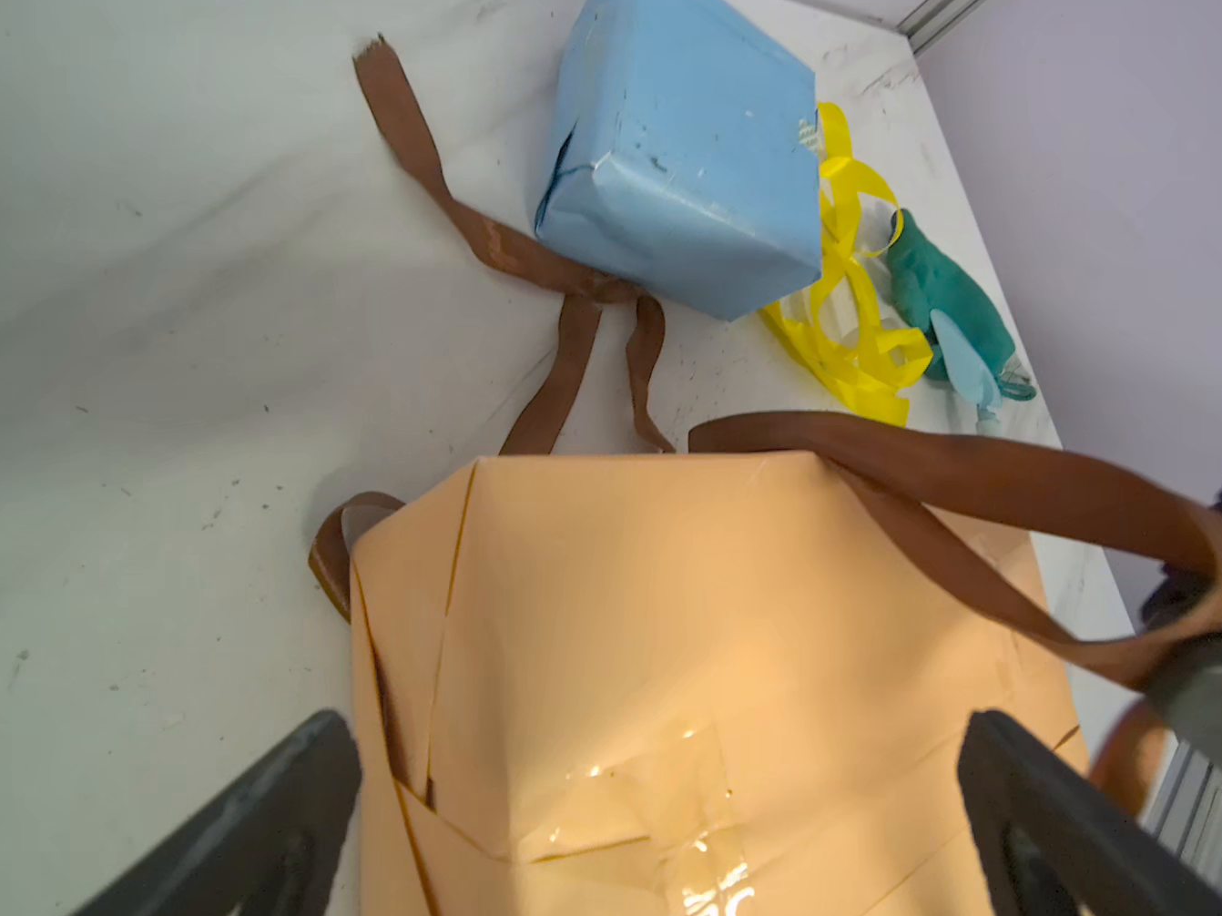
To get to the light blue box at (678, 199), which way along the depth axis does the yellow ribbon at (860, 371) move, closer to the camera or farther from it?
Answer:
Closer
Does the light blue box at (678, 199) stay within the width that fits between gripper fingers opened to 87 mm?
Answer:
No
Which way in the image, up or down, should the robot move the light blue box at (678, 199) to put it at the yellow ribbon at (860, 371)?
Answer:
Down
